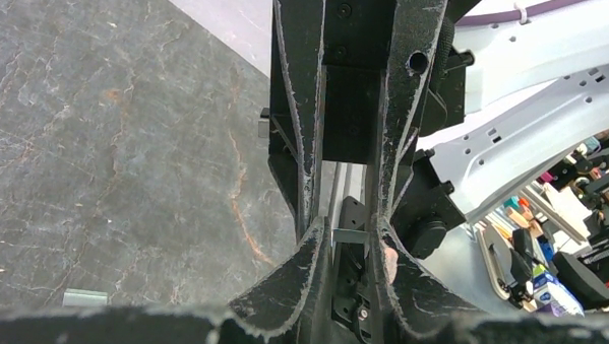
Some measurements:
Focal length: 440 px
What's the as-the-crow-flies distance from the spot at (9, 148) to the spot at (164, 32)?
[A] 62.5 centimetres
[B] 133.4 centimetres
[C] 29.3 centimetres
C
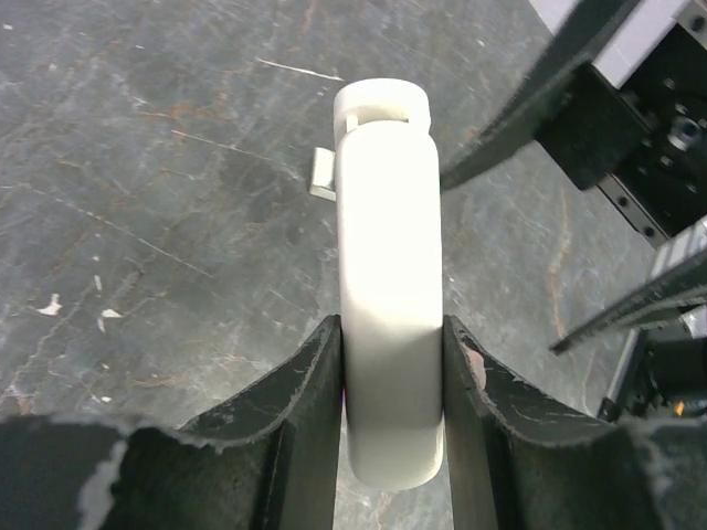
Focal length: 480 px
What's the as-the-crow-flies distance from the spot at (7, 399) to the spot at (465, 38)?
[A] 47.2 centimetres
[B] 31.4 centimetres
A
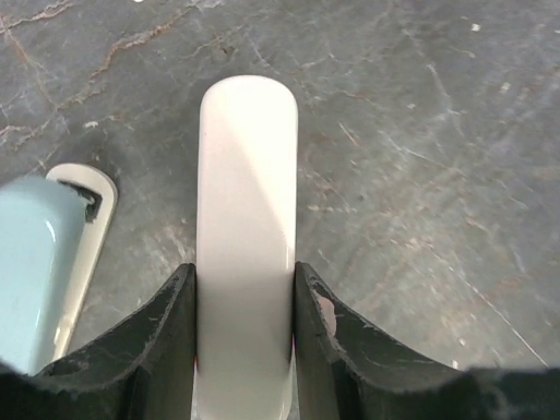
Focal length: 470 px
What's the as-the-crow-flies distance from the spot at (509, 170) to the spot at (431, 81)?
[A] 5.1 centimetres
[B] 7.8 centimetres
A
